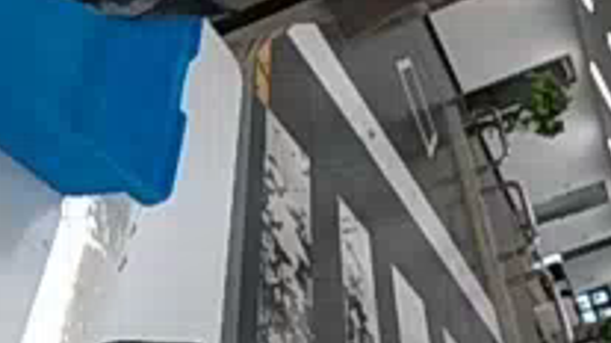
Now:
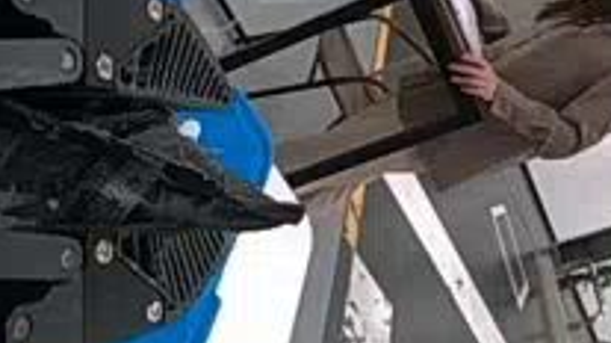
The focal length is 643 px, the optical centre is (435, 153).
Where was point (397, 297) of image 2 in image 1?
[312, 149]
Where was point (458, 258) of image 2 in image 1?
[368, 111]
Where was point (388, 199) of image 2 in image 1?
[294, 57]
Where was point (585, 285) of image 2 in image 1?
[491, 131]
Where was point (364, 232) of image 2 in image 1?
[274, 88]
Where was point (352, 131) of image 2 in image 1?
out of view
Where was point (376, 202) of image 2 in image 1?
[283, 60]
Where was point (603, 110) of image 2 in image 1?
out of view
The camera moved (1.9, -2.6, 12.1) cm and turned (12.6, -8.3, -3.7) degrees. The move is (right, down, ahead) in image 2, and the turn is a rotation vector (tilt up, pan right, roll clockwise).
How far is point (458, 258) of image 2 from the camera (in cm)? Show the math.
In image 1: (368, 111)
Lens distortion: small
Corrected for the turn = (368, 111) rotated by (-12.6, 8.3, 3.7) degrees = (460, 252)
Shift in y = 252 - 258 = -6 px, too small to triangulate
Depth by eye ≈ 488.6 cm
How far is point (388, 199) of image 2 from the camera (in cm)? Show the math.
In image 1: (294, 57)
Lens distortion: small
Corrected for the turn = (294, 57) rotated by (-12.6, 8.3, 3.7) degrees = (392, 194)
Shift in y = 194 - 199 = -5 px, too small to triangulate
Depth by eye ≈ 383.7 cm
